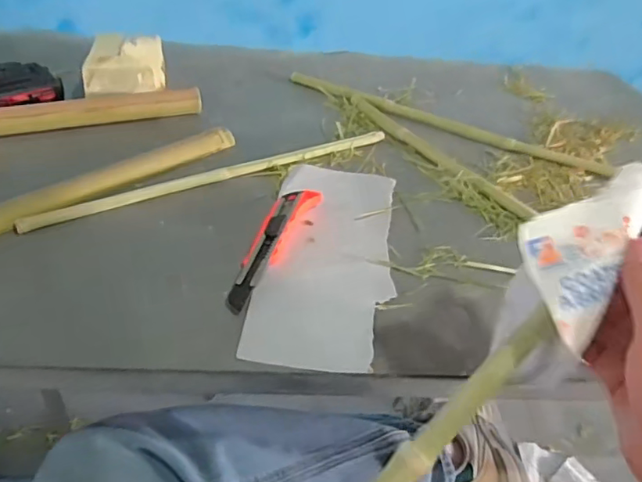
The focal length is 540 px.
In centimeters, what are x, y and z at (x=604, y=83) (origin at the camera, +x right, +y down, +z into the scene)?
(46.6, -26.2, 89.3)

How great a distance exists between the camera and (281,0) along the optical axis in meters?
1.22

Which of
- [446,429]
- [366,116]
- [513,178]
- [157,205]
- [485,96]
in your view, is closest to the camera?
[446,429]

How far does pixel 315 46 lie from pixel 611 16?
731mm

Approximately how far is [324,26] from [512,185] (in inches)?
31.94

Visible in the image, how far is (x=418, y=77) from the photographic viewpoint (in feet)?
2.73

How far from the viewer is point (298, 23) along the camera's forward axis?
125.8 cm

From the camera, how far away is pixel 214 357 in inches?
16.29

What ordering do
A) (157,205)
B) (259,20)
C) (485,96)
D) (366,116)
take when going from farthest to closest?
(259,20)
(485,96)
(366,116)
(157,205)

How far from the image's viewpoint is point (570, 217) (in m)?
0.33

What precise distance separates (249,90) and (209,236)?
0.30 metres

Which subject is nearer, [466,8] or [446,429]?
[446,429]

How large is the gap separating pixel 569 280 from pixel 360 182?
31.6 centimetres

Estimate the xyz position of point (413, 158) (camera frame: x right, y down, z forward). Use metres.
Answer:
(0.112, -0.103, 0.662)

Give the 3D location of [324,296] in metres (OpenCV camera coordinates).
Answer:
(0.003, 0.047, 0.470)

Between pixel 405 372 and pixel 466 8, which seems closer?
pixel 405 372

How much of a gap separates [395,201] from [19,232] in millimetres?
372

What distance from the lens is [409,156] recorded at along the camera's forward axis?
0.66m

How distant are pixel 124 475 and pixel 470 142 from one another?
0.55 meters

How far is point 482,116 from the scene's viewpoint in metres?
0.78

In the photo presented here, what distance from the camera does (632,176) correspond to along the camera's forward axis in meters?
0.34

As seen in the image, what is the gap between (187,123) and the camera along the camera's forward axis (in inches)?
26.77

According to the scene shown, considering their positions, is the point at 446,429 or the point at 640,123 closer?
the point at 446,429
